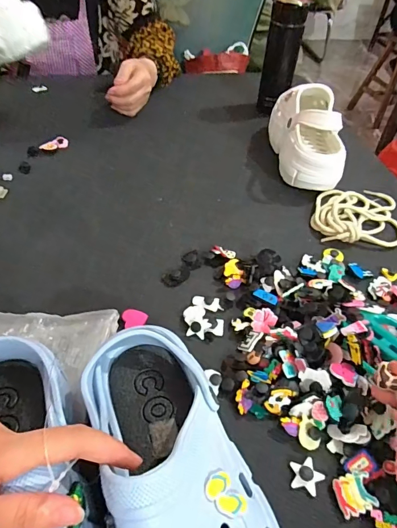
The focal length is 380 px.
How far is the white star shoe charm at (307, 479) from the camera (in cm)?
32.0
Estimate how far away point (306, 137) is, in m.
0.588
